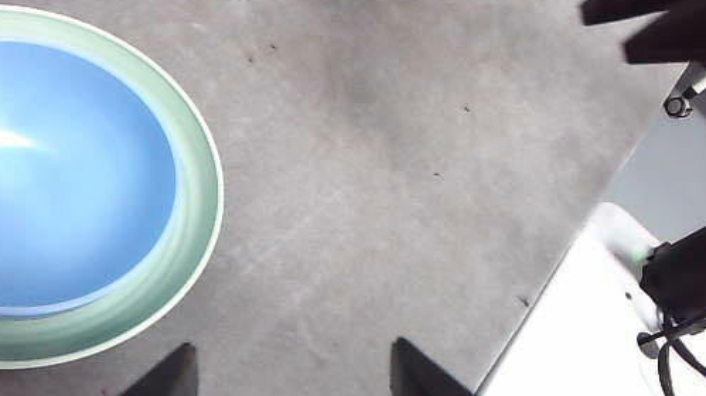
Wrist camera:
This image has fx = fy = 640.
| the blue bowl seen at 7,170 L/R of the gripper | Left. |
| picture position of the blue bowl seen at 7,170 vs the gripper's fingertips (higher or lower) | Higher. |
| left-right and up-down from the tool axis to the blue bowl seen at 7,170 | Left 14.9 cm, down 2.8 cm. |
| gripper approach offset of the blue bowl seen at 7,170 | 21.2 cm. |
